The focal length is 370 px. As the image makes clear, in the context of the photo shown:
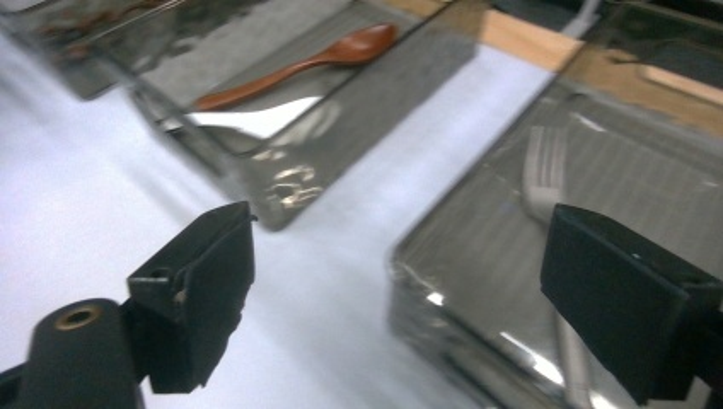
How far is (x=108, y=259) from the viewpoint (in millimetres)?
229

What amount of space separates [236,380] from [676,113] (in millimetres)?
352

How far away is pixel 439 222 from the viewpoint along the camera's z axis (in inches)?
6.73

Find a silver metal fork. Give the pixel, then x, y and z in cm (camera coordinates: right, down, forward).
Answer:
[544, 183], at (12.6, -1.4, 25.3)

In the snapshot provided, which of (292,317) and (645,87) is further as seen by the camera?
(645,87)

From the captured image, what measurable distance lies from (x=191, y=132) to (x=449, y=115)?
19.2 cm

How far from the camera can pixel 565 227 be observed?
0.281 feet

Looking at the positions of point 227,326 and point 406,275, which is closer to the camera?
point 227,326

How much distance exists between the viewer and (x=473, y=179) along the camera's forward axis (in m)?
0.173

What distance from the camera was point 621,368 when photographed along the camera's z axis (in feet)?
0.237

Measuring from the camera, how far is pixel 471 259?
0.734 feet

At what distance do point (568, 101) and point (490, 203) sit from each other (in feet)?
0.419

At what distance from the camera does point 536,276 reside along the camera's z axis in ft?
0.714

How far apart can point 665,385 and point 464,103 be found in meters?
0.267

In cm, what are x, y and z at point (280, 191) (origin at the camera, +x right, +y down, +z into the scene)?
(-4.6, -0.7, 21.4)

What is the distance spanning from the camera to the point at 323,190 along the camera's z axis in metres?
0.251

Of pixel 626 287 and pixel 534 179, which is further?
pixel 534 179

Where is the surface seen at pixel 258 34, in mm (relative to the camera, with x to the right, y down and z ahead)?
(-89, -147, 322)
